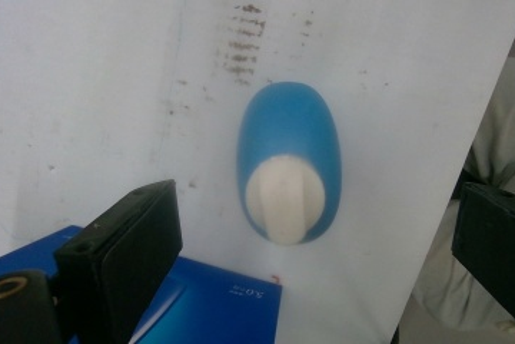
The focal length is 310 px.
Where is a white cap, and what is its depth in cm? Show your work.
Position in the image: (285, 189)
Edges: (256, 168), (313, 225)
Span in pixels = √((313 − 256)² + (225 − 168)²) = 81 px
Actual span ≈ 3.3 cm
Depth = focal length × actual span / span in pixels = 310 × 3.3 / 81 = 12.6 cm
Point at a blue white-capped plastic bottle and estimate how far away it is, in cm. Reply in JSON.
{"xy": [288, 159], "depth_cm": 12.9}
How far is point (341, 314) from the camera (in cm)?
34.2
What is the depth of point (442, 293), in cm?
45.4
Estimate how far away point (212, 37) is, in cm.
29.1
